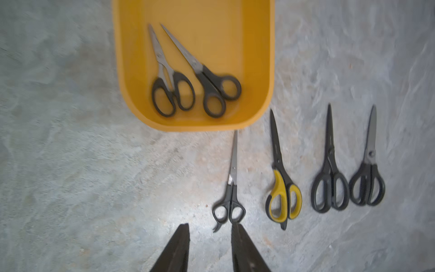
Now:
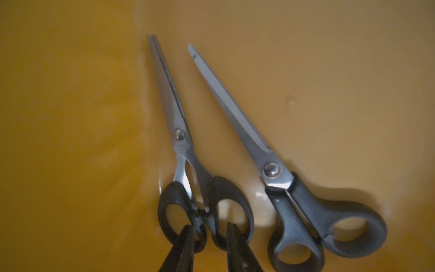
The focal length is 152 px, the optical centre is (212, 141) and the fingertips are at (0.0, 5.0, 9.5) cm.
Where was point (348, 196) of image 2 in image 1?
[225, 74]
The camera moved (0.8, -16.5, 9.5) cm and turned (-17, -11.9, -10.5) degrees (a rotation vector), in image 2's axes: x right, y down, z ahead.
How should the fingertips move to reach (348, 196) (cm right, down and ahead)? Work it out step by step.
Same point in image 1: (225, 74)
Lens distortion: small, but non-square pixels can throw off triangulation
Depth by eye ~ 8.5 cm
Right of the camera ~ 7.6 cm
Down from the camera ~ 2.9 cm
From the fingertips = (right, down, depth) - fingertips = (7.6, 2.9, 8.5) - (0.0, 5.0, 9.5) = (7.6, -2.1, -1.0) cm
Between the fingers? no
